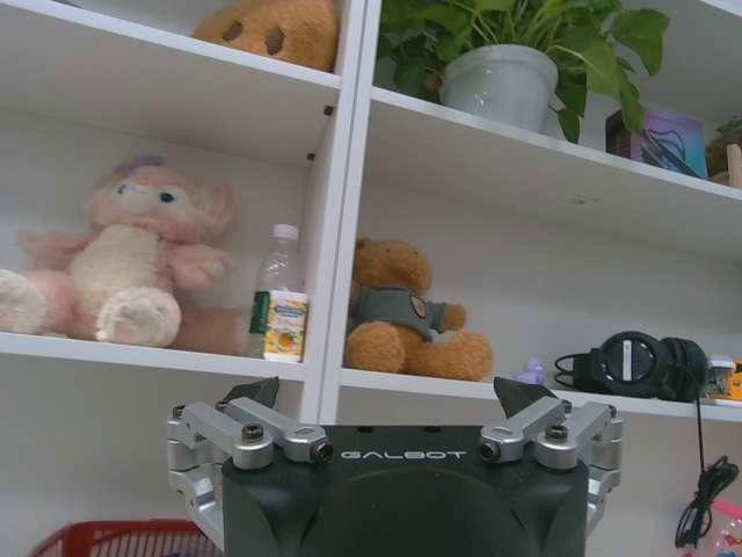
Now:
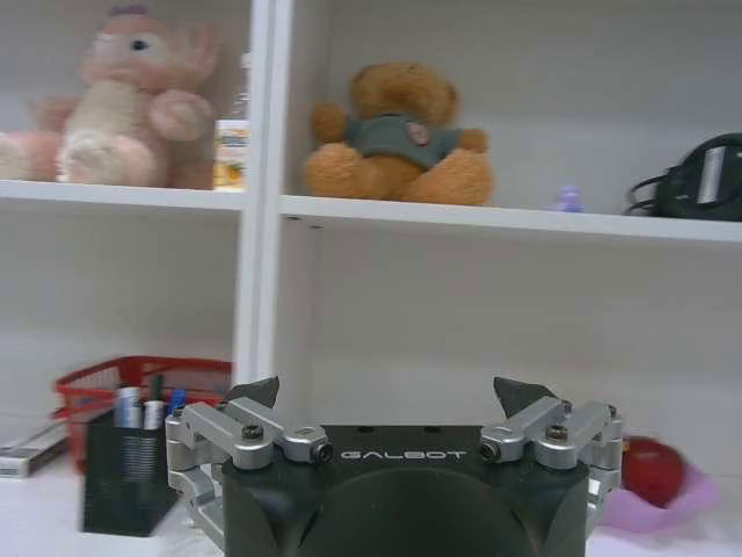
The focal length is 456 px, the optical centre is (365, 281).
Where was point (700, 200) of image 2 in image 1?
[622, 378]
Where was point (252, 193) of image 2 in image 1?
[314, 365]
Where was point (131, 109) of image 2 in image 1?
[153, 258]
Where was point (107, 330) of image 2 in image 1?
[43, 490]
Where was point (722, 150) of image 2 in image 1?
[630, 342]
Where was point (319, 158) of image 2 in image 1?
[370, 335]
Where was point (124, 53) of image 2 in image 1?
[151, 204]
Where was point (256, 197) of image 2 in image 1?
[320, 370]
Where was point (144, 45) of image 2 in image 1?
[171, 198]
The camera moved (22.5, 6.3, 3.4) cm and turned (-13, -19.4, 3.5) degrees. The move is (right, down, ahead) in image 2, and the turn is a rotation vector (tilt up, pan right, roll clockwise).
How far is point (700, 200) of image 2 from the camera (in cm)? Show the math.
Match in image 1: (622, 378)
Lens distortion: small
Corrected for the turn = (622, 378) rotated by (13, 19.4, -3.5) degrees = (880, 260)
Disparity in x = 880 - 700 = 180 px
Pixels from centre = 880 - 365 = 515 px
Depth = (focal length × move right - pixels from centre × move ahead) / disparity = (456 × 22.5 - 515 × 3.4) / 180 = (10260 - 1751) / 180 = 8509 / 180 = 47.3 cm
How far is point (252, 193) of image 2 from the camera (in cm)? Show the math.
Match in image 1: (314, 365)
Lens distortion: small
Corrected for the turn = (314, 365) rotated by (13, 19.4, -3.5) degrees = (473, 258)
Disparity in x = 473 - 252 = 221 px
Pixels from centre = 473 - 365 = 108 px
Depth = (focal length × move right - pixels from centre × move ahead) / disparity = (456 × 22.5 - 108 × 3.4) / 221 = (10260 - 367.2) / 221 = 9892.8 / 221 = 44.8 cm
